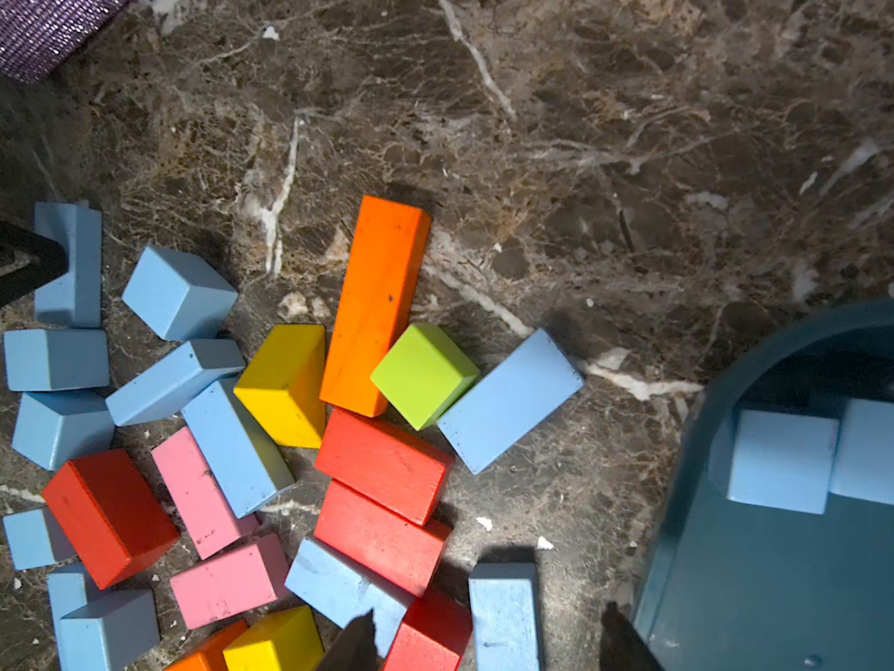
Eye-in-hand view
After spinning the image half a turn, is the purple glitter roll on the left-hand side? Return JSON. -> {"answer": "no"}
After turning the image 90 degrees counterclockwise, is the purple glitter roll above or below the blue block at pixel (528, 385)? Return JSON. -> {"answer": "below"}
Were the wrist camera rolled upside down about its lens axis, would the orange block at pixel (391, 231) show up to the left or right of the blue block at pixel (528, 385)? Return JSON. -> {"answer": "right"}
